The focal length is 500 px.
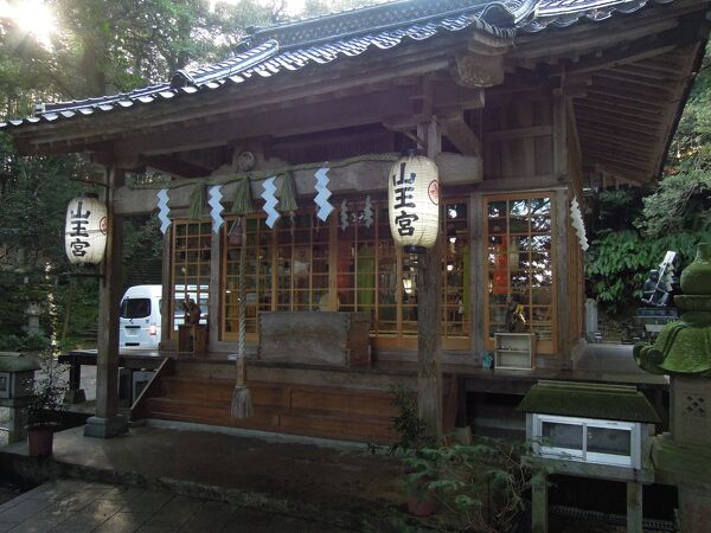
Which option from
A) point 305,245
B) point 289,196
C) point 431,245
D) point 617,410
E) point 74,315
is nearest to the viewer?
point 617,410

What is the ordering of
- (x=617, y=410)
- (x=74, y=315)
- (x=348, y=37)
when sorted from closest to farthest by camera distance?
(x=617, y=410) < (x=348, y=37) < (x=74, y=315)

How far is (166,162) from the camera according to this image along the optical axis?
8.45 meters

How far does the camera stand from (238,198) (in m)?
5.87

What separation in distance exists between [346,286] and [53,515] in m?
4.90

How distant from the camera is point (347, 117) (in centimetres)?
562

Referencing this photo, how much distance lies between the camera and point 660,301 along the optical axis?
49.4 ft

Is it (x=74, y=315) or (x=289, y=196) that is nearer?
(x=289, y=196)

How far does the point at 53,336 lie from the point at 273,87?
55.1 feet

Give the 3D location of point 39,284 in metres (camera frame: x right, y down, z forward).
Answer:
(-11.60, 0.68, 18.68)

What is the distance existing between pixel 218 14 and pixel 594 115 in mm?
19333

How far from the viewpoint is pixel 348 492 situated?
193 inches

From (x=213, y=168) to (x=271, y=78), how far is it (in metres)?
4.65

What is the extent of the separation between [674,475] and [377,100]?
4.21 metres

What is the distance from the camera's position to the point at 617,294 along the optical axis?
20474mm

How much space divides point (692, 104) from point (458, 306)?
15.2m

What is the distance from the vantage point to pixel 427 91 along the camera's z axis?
471 cm

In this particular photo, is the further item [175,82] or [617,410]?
[175,82]

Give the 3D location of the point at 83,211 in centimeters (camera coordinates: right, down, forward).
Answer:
(-358, -73, 668)

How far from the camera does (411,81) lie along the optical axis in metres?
4.68

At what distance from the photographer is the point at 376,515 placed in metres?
4.39

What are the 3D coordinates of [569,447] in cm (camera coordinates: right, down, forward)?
(164, 138, 380)

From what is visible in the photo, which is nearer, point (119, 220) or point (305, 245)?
point (119, 220)
